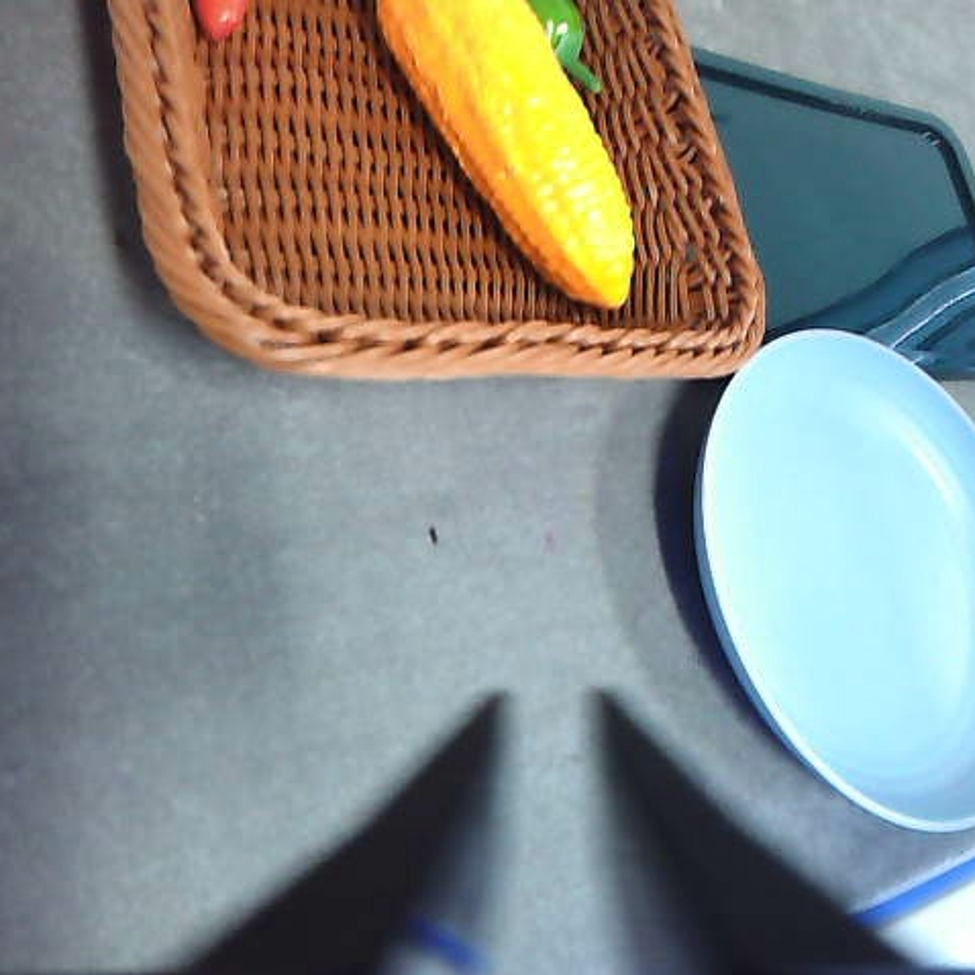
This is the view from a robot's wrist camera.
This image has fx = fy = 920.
- Which side of centre, left or right, is the only one the part of the brown wicker basket at (317, 225) is absent from?
- right
- If the robot turns its camera a little to the left, does the brown wicker basket at (317, 225) move toward the middle of the view?
- yes
